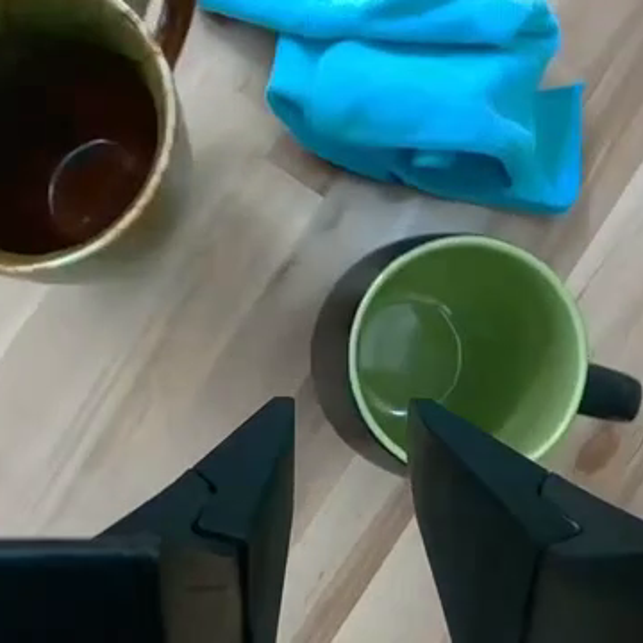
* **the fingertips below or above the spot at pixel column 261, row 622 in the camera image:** above
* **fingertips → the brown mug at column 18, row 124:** 0.228 m
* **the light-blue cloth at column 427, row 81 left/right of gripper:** right
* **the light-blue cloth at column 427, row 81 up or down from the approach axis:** up
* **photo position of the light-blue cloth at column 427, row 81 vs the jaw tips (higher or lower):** higher
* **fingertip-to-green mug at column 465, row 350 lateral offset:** 0.069 m right
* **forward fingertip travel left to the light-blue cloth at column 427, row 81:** 0.191 m
